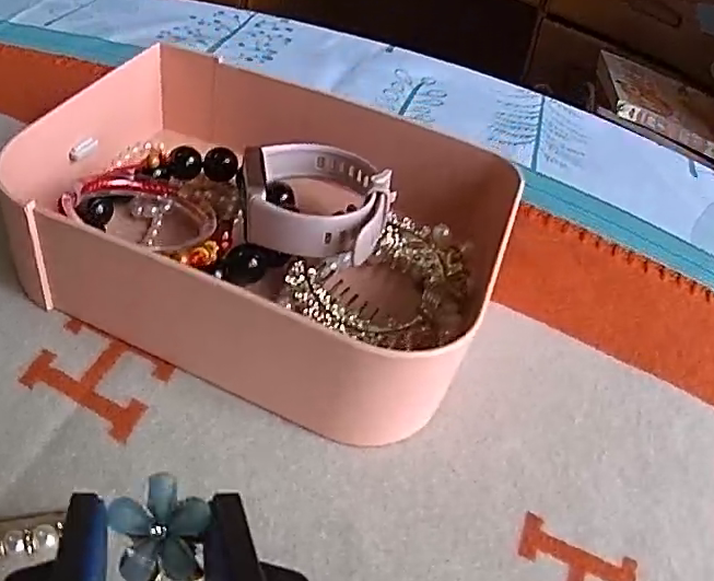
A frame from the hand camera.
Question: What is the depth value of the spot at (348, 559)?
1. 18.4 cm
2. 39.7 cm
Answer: 1. 18.4 cm

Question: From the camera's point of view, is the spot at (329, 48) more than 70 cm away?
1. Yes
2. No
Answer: 2. No

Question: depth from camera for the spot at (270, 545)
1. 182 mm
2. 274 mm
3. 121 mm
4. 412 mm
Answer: 1. 182 mm

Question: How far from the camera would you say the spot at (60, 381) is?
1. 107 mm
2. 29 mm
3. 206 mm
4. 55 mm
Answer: 3. 206 mm

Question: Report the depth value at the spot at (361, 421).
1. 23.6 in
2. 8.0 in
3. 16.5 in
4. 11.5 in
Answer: 2. 8.0 in

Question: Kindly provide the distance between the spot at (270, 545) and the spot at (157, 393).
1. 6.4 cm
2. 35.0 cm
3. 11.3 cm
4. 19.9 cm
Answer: 1. 6.4 cm

